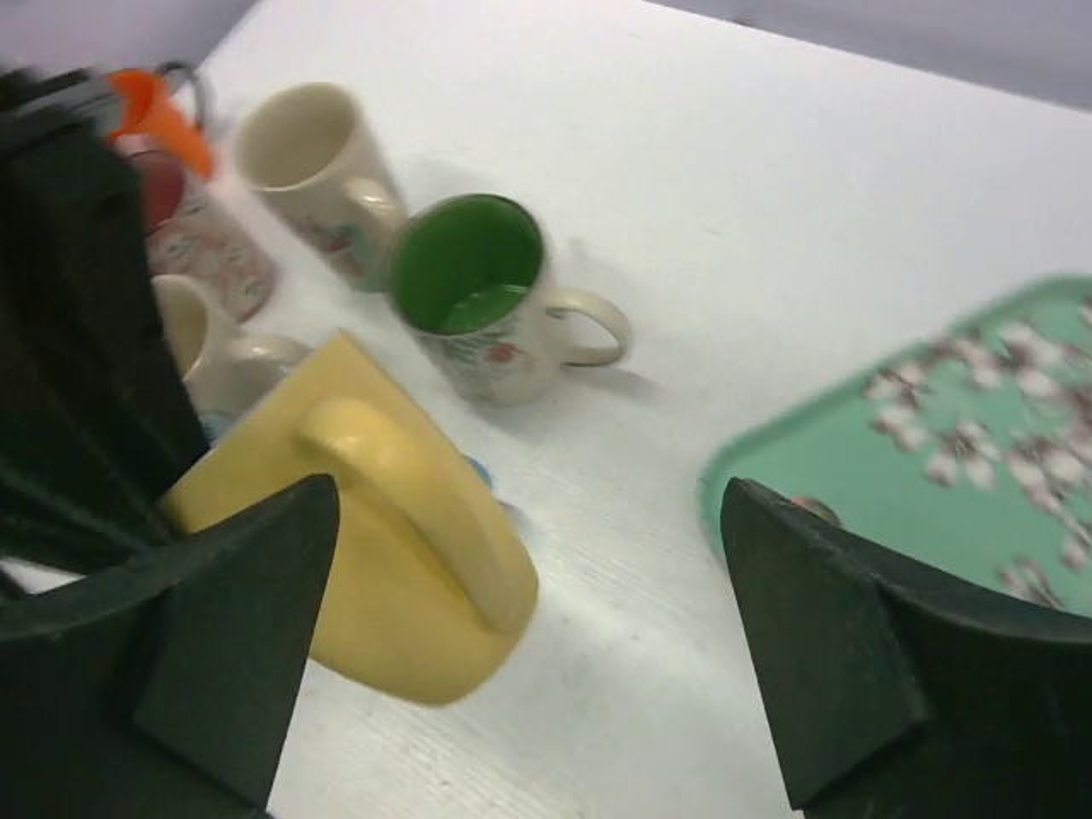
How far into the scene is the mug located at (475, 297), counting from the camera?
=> 0.510 metres
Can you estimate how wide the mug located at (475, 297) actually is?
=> 0.095 metres
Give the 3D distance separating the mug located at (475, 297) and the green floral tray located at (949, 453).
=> 0.336 metres
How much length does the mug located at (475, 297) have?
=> 0.139 metres
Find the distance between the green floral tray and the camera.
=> 0.408 metres
